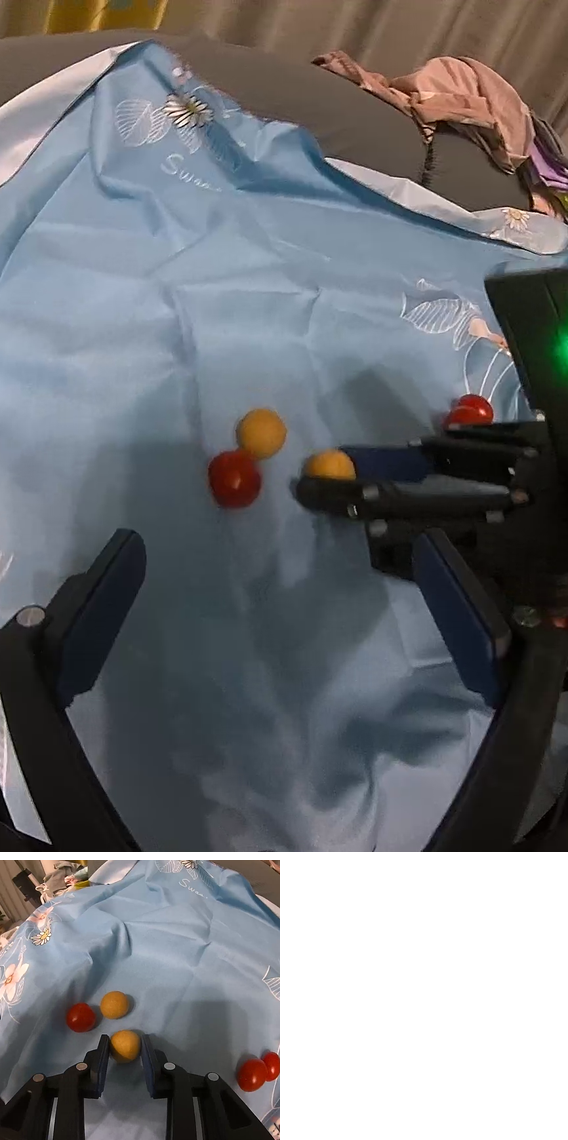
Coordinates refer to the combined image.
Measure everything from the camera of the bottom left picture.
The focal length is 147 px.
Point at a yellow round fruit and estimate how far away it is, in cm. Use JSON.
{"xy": [125, 1047], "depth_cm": 10.4}
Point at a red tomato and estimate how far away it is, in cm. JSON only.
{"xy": [80, 1016], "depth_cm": 12.4}
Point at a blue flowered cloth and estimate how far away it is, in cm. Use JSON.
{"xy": [173, 957], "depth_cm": 15.8}
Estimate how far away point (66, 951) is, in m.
0.166
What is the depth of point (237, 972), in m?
0.127
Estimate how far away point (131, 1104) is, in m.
0.100
